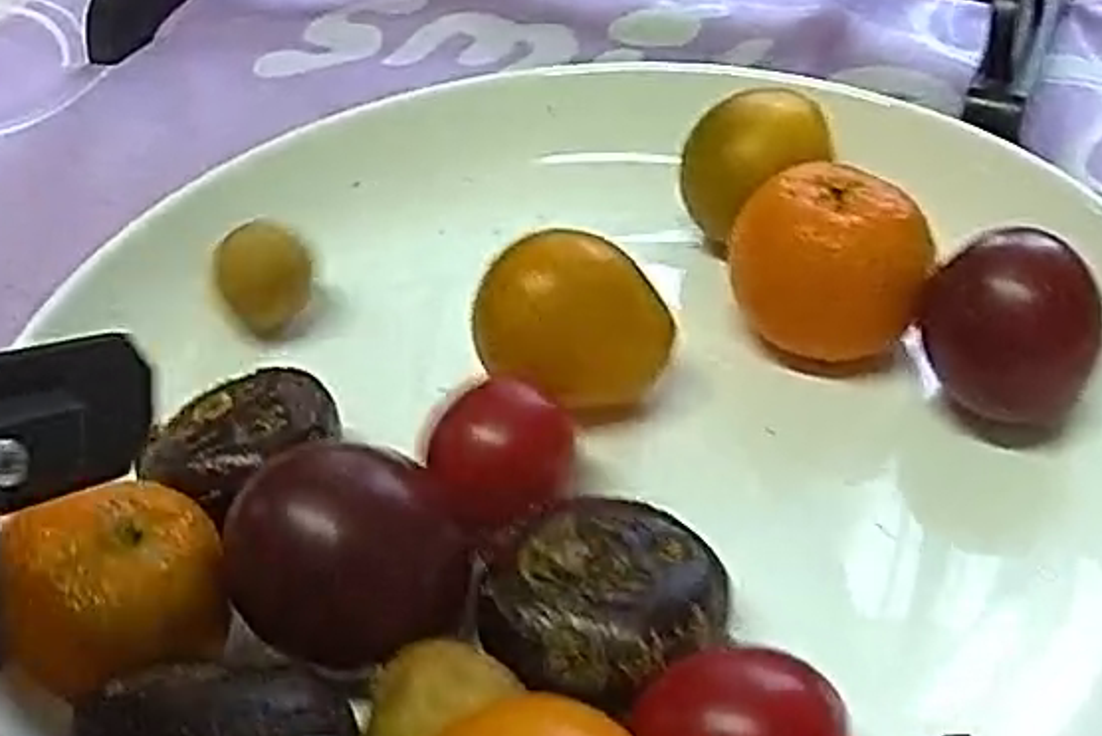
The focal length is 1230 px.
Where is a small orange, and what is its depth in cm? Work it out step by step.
Pixel: (829, 254)
Endpoints: (787, 356), (863, 171)
Span in pixels = √((863 - 787)² + (356 - 171)²) = 200 px
Physical span ≈ 4.3 cm
Distance from the camera = focal length · physical span / span in pixels = 1230 · 4.3 / 200 = 26.4 cm
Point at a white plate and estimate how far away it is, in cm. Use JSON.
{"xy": [1049, 604], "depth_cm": 21.4}
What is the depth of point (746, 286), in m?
0.262
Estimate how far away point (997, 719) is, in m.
0.196
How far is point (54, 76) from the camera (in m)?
0.426
